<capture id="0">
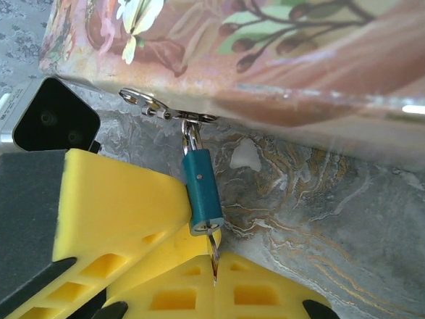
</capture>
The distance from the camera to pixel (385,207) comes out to 0.103m.
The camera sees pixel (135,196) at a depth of 0.084m.
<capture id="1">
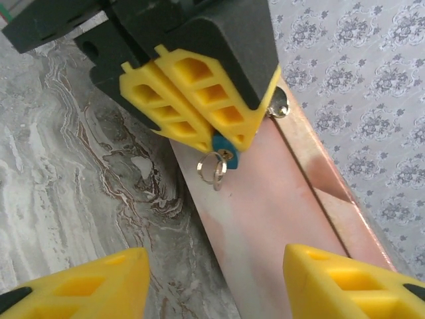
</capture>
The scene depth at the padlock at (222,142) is 0.119m.
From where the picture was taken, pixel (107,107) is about 0.231m away.
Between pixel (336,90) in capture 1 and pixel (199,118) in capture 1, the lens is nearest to pixel (199,118) in capture 1.
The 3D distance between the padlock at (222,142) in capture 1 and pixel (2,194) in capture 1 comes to 0.133m.
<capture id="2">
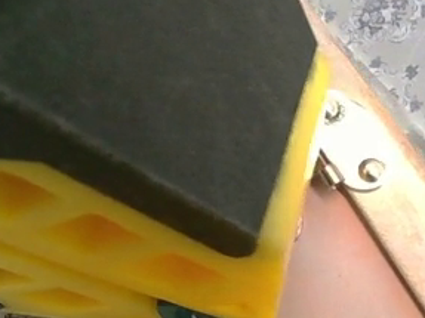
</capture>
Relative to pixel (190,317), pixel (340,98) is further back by 0.028m.
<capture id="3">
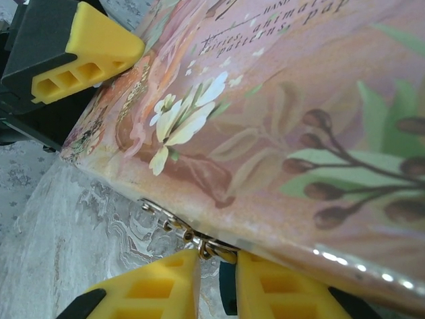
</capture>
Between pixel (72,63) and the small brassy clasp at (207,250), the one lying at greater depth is pixel (72,63).
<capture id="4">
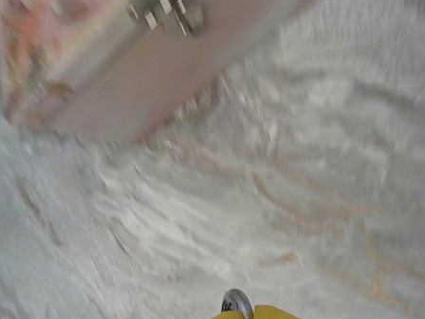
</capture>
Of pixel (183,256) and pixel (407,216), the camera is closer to pixel (407,216).
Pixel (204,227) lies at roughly 0.233m from the camera.
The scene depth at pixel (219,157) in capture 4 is 0.233m.
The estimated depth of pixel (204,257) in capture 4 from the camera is 0.230m.
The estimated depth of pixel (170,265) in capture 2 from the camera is 0.066m.
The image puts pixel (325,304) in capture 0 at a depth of 0.063m.
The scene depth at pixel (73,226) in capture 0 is 0.072m.
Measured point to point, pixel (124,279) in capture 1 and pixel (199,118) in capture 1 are 0.066m apart.
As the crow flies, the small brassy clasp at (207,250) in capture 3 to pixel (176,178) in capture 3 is 0.028m.
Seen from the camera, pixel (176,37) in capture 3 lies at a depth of 0.124m.
